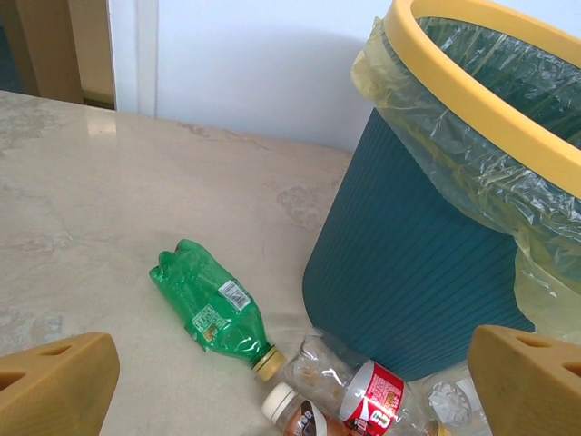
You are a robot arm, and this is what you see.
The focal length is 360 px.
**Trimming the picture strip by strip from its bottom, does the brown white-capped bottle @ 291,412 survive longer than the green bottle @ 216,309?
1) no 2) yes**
1)

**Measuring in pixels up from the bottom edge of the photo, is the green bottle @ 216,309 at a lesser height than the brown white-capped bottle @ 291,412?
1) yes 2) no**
2)

